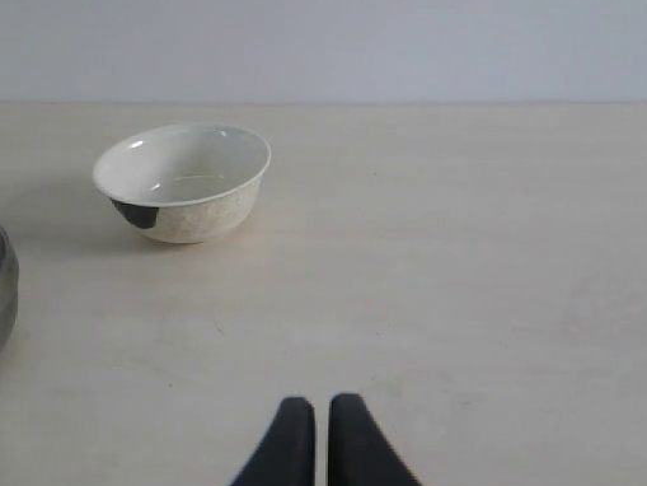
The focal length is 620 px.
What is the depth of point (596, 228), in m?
0.458
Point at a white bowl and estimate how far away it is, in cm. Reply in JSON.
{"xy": [182, 183], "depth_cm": 50.2}
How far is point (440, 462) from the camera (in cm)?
30.5
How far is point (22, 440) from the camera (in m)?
0.328
